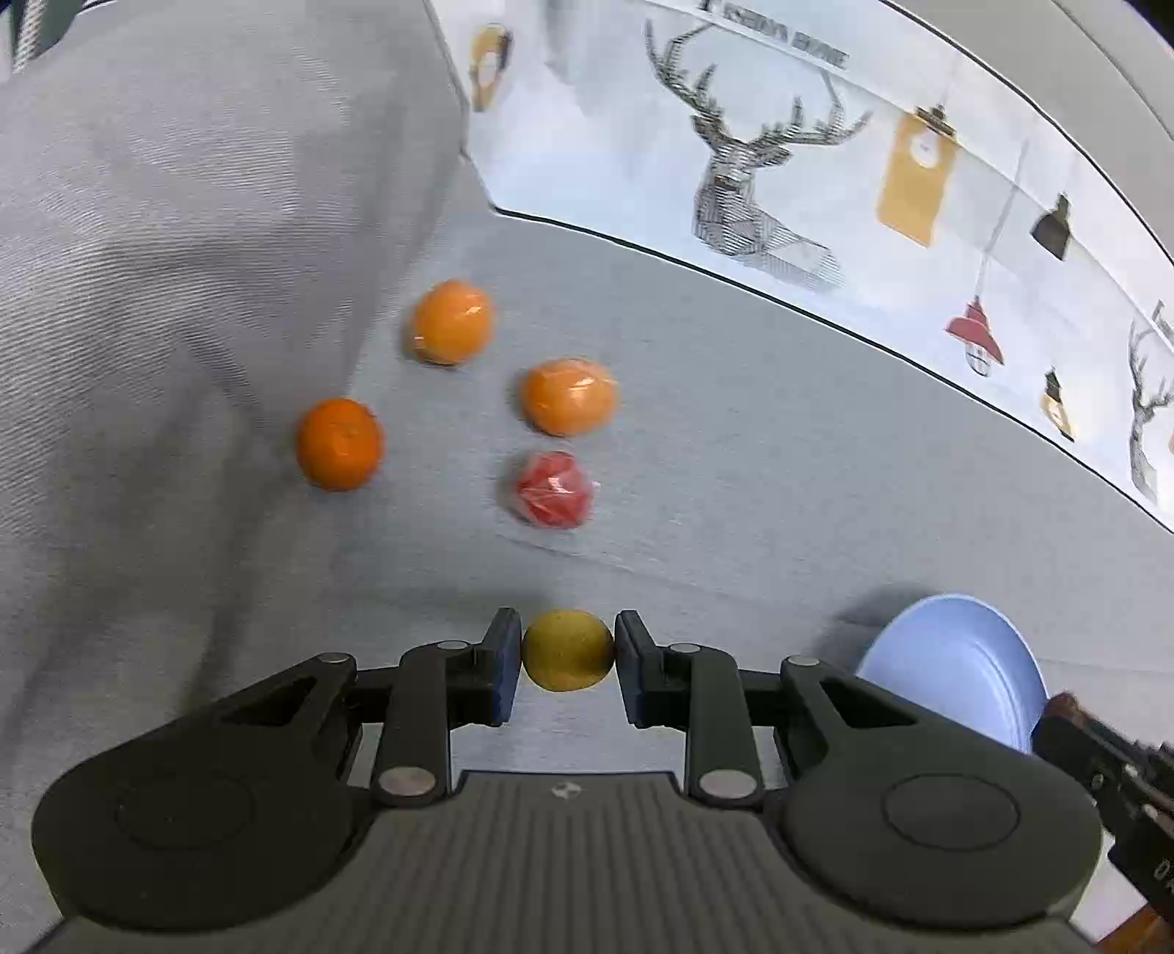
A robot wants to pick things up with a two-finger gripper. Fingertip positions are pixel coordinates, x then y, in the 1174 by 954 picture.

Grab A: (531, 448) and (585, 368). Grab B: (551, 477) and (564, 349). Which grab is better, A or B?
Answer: A

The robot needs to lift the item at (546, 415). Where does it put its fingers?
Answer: [[472, 399], [656, 423]]

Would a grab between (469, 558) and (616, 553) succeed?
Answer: No

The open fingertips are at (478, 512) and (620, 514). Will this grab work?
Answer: Yes

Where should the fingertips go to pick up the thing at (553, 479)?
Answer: [[495, 477], [608, 527]]

